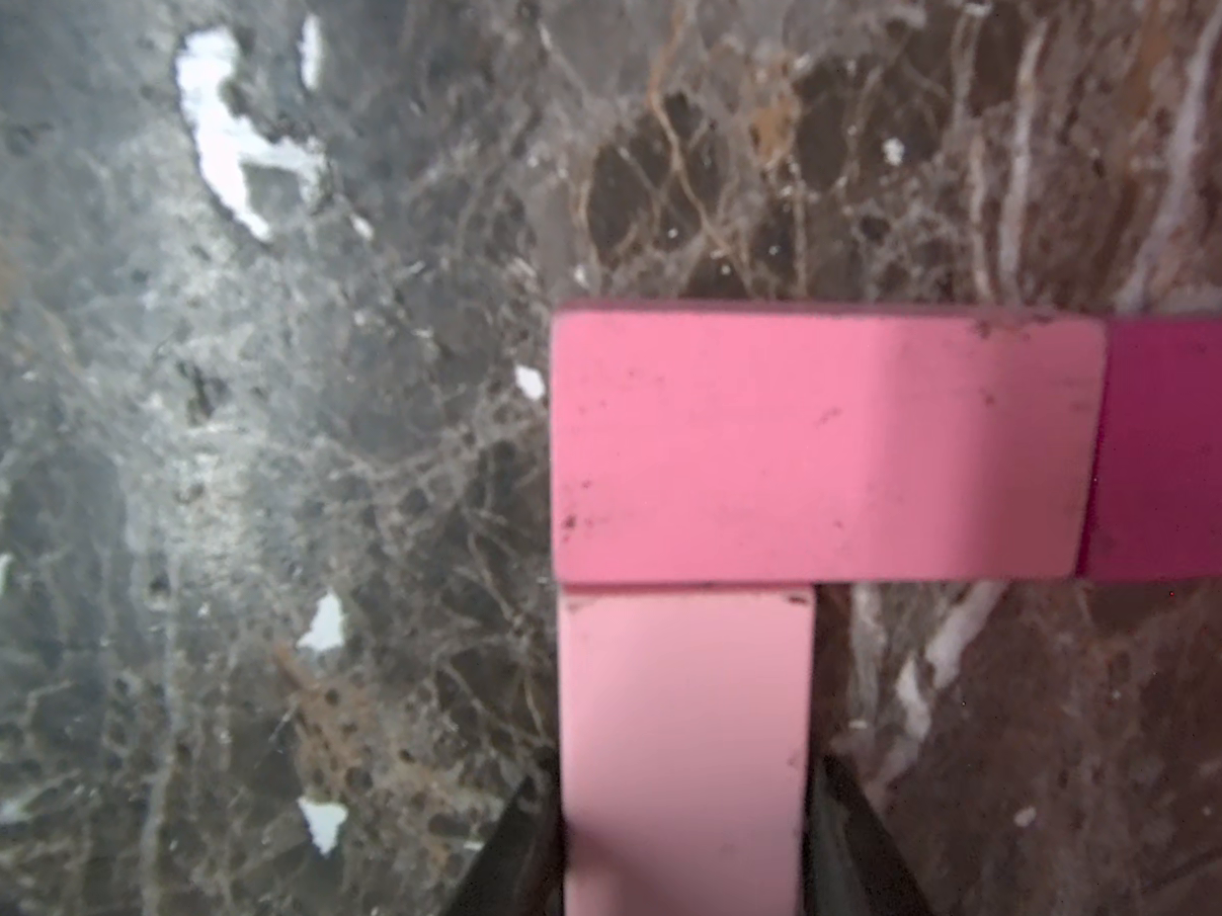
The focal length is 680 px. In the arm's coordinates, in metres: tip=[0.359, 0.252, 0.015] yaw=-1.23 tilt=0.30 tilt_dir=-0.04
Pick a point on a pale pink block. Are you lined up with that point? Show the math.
Pale pink block: at (686, 681)
Going straight down, the gripper lands at: (686, 790)
Offset right in the image ≈ -0.002 m
Offset up in the image ≈ 0.022 m
Image right, in the arm's axes = (cos(yaw), sin(yaw)) = (cos(-1.23), sin(-1.23)) = (0.334, -0.942)
Image up, in the arm's axes = (-sin(yaw), cos(yaw)) = (0.942, 0.334)
Move = offset right × image right + offset up × image up = -0.002 × (0.334, -0.942) + 0.022 × (0.942, 0.334) = (0.020, 0.009) m
Goal = tip + move = (0.359, 0.252) + (0.020, 0.009) = (0.379, 0.261) m
Distance to move = √(0.020² + 0.009²) = 0.022 m
Lined up (within 0.02 m)? 0.022 ≥ 0.02, so no
